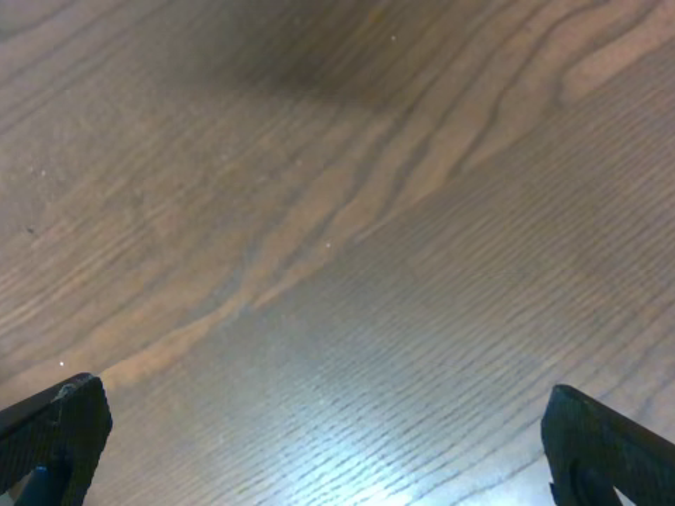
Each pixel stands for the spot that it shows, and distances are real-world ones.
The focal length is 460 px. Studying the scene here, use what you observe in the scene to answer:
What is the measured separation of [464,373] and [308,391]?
0.316ft

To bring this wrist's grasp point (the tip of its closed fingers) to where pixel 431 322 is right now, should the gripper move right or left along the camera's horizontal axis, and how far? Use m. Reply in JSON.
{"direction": "right", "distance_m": 0.061}

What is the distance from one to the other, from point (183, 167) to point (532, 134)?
8.60 inches

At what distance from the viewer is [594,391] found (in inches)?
10.73

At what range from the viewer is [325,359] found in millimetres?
285

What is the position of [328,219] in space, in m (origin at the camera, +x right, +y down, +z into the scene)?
(-0.006, -0.021, 0.286)

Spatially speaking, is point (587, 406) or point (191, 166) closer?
point (587, 406)

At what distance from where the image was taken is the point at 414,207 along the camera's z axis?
282 millimetres

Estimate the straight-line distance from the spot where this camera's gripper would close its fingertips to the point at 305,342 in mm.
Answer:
193

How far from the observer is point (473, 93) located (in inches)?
11.01

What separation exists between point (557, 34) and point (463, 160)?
9.4 centimetres

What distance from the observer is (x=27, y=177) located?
0.992 ft

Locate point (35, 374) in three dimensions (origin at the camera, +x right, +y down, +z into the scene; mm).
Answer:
(-205, 83, 301)

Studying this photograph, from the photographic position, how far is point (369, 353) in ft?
0.93

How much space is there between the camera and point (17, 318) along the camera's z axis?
30.2 cm

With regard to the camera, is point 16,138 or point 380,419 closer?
point 380,419

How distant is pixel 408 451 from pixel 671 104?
0.26m

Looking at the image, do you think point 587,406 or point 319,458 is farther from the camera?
point 319,458

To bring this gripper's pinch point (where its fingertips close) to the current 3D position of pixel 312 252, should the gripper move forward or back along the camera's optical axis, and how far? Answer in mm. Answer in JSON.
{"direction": "forward", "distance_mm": 192}

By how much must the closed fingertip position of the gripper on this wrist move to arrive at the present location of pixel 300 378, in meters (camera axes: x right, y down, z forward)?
(-0.020, 0.045, 0.191)

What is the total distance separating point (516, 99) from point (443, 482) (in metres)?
0.24

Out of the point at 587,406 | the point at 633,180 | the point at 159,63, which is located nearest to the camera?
the point at 587,406

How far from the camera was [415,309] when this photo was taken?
0.28m

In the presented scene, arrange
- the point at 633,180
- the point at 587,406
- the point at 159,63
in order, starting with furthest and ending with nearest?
the point at 159,63, the point at 633,180, the point at 587,406

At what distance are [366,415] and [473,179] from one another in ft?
0.52

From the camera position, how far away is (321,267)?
0.938 ft

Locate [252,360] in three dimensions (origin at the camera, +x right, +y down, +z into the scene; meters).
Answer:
(-0.054, 0.068, 0.289)
